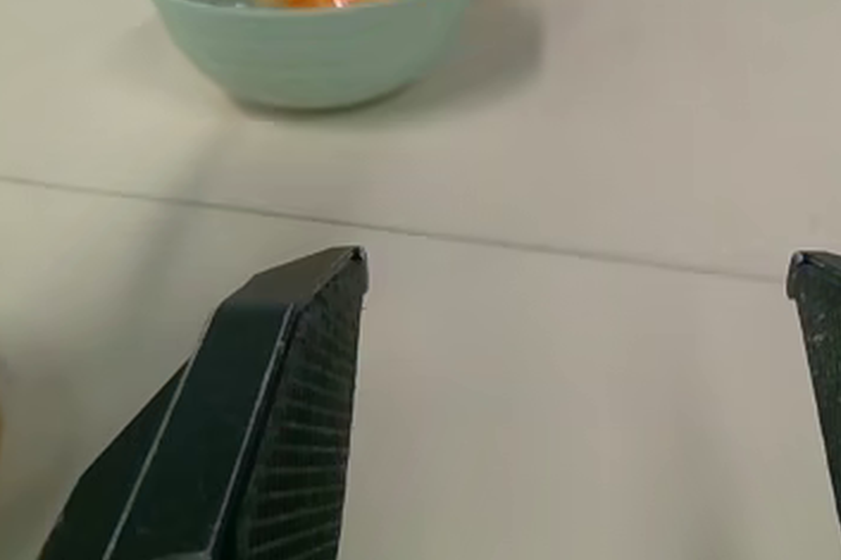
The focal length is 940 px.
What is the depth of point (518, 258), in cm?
31.6
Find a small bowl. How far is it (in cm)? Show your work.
Pixel: (368, 44)
Edge pixels: (156, 3), (453, 44)
Size in the image = √((453 − 156)² + (44 − 3)²) = 300 px
True size ≈ 12.1 cm
Depth = focal length × true size / size in the image = 940 × 12.1 / 300 = 37.9 cm
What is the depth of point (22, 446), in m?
0.248
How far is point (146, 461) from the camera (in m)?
0.064
